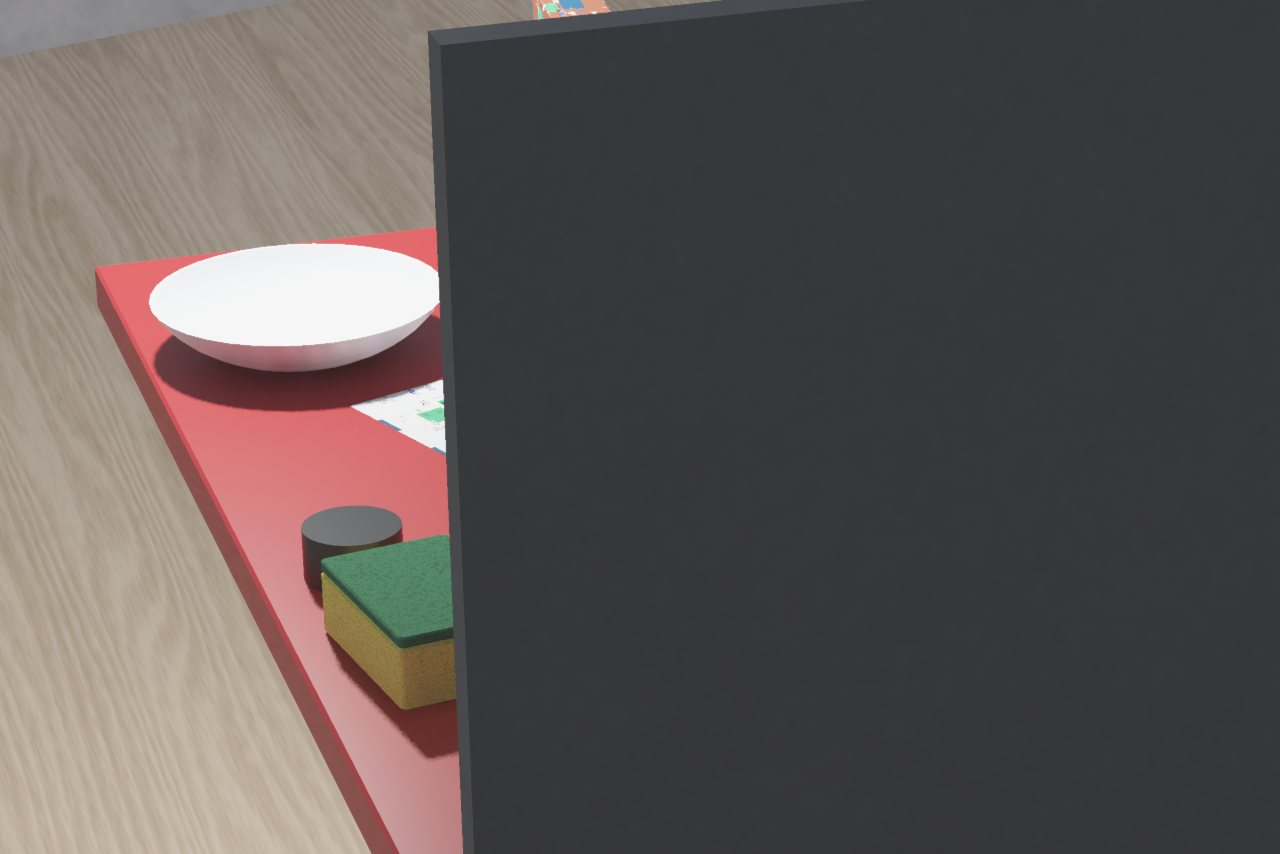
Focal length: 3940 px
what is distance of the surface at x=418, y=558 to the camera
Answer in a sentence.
The surface at x=418, y=558 sits 2.03m from the camera.
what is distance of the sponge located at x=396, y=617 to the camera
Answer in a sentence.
The sponge located at x=396, y=617 sits 1.96m from the camera.
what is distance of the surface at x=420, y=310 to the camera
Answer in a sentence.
The surface at x=420, y=310 sits 2.42m from the camera.
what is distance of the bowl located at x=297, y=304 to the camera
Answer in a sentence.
The bowl located at x=297, y=304 sits 2.48m from the camera.
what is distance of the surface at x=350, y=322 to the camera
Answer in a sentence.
The surface at x=350, y=322 sits 2.45m from the camera.
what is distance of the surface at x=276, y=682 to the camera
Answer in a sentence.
The surface at x=276, y=682 sits 3.61m from the camera.
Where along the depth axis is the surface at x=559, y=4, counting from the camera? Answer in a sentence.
In this image, the depth of the surface at x=559, y=4 is roughly 2.49m.
